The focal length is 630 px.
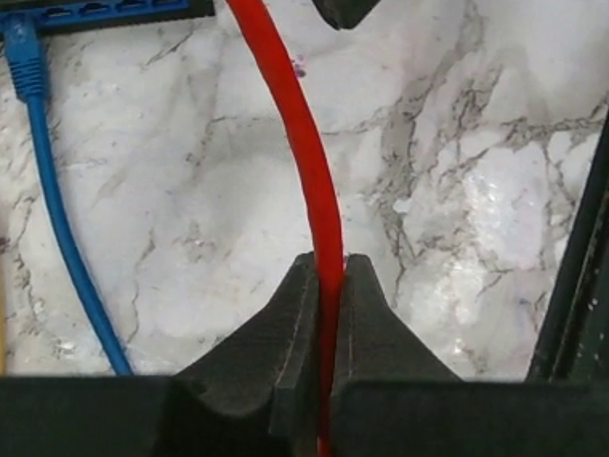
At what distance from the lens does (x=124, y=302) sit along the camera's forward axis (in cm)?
24.6

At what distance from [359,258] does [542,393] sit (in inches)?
4.31

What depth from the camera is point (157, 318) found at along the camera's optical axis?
0.245m

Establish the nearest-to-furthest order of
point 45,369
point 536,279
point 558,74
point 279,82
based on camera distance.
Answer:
1. point 279,82
2. point 45,369
3. point 536,279
4. point 558,74

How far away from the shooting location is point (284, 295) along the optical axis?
0.382 ft

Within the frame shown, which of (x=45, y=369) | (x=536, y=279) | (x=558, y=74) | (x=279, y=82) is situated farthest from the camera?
(x=558, y=74)

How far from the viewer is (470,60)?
285mm

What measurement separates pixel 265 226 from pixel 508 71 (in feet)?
0.447

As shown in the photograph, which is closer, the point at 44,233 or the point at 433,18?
the point at 44,233

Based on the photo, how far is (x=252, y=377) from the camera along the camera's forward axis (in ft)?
0.266

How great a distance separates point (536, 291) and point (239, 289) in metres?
0.123

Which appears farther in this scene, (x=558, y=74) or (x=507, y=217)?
(x=558, y=74)

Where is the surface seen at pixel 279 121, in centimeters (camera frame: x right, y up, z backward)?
(-1.0, 4.6, -27.0)

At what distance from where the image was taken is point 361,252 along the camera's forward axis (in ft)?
0.845

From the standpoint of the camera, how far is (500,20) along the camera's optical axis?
0.958 ft

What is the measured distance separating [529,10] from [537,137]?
0.068 meters

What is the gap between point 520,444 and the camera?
0.106 feet

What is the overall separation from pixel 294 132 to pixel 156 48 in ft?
0.586

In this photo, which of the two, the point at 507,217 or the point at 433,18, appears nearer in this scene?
the point at 507,217

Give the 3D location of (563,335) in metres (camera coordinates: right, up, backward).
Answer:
(0.108, -0.045, -0.255)

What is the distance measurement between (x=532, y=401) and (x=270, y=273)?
8.70 inches

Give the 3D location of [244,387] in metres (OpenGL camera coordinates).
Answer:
(-0.007, -0.019, -0.076)

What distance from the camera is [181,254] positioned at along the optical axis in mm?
252
